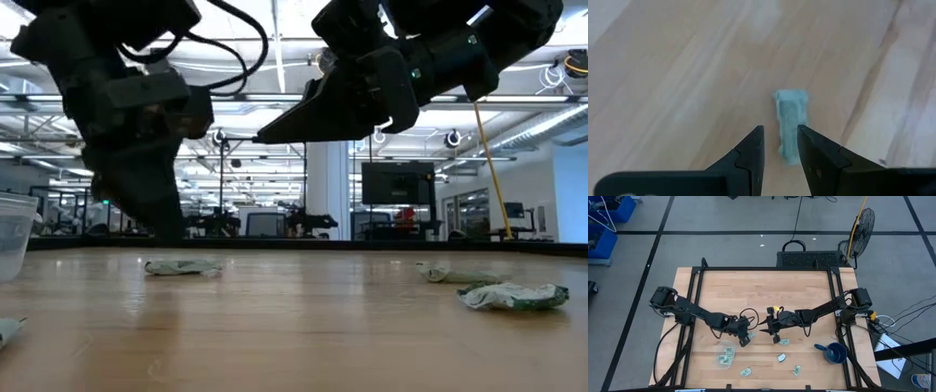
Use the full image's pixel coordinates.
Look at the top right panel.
In this image, the sachet @ 792,116 sits on the gripper's right.
The forward distance from the fingertips along the gripper's pointing direction to the sachet @ 792,116 is 22mm.
